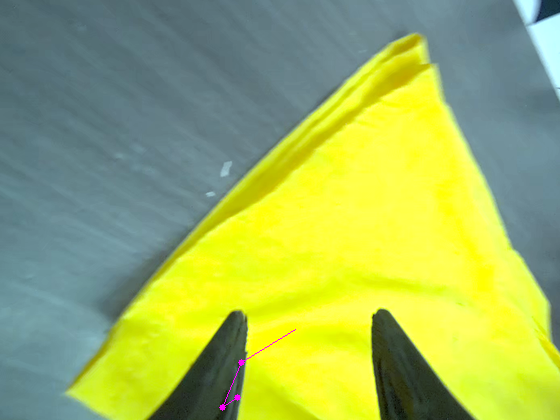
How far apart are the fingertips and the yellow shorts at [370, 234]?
143 millimetres
